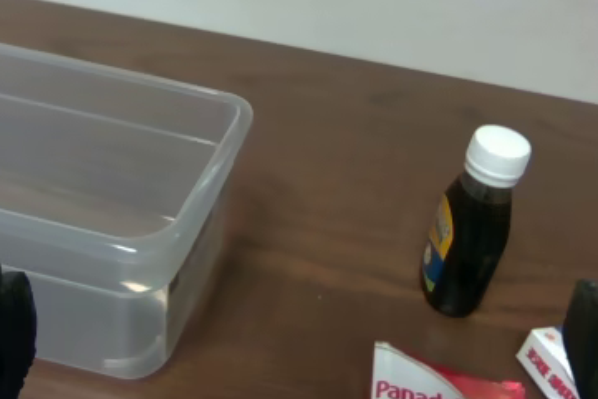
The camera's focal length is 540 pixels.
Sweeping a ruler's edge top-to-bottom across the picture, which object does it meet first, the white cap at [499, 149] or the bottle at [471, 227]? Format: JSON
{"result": "the white cap"}

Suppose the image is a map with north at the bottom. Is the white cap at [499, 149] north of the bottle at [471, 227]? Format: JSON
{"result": "no"}

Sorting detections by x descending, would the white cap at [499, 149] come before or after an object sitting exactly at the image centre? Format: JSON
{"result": "before"}

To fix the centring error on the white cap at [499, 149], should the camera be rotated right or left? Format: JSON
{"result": "right"}

